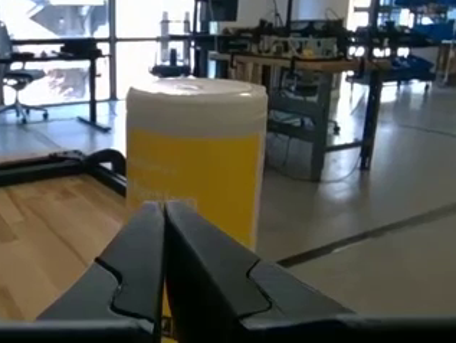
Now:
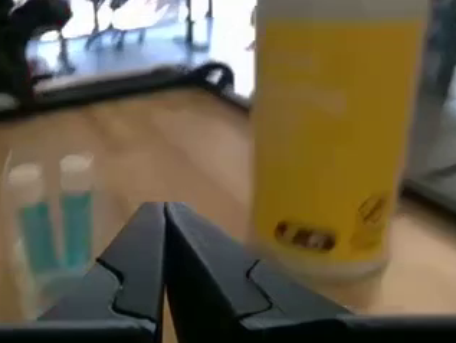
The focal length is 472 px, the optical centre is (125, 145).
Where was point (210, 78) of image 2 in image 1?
[104, 165]
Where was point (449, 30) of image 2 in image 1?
[318, 123]
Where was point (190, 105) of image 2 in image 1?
[81, 194]
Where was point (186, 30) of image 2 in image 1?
[89, 112]
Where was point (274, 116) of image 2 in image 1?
hidden
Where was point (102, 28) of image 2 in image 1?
[8, 103]
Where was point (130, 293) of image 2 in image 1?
on the gripper
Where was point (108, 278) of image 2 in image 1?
on the gripper
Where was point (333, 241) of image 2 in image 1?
hidden
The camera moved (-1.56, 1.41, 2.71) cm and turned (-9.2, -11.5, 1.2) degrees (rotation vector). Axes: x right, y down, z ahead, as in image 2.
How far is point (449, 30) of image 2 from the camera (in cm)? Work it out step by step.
In image 1: (318, 123)
Lens distortion: small
With the camera's turn undone = (318, 123) rotated by (9.2, 11.5, -1.2) degrees = (445, 33)
Disparity in x = 445 - 449 = -4 px, too small to triangulate
Depth by eye: about 275.0 cm
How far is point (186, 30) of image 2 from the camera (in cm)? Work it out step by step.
In image 1: (89, 112)
Lens distortion: small
With the camera's turn undone = (89, 112) rotated by (9.2, 11.5, -1.2) degrees = (183, 33)
Disparity in x = 183 - 186 = -3 px, too small to triangulate
Depth by eye: about 450.3 cm
